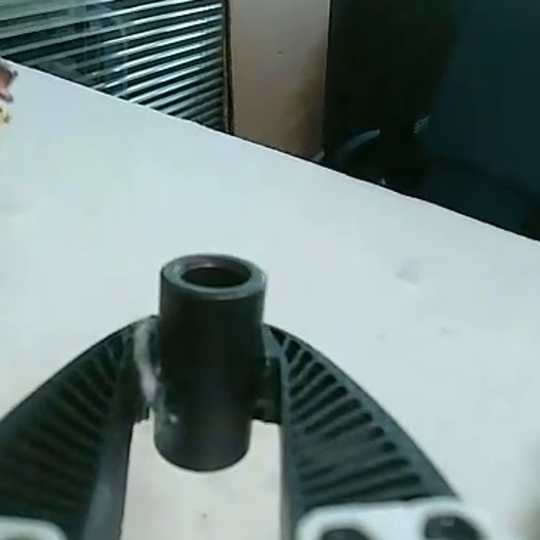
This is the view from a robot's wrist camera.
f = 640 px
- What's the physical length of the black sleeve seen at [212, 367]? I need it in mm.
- 42 millimetres
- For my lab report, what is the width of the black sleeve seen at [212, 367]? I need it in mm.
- 24 millimetres
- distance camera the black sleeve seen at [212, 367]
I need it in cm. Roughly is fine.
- 12 centimetres
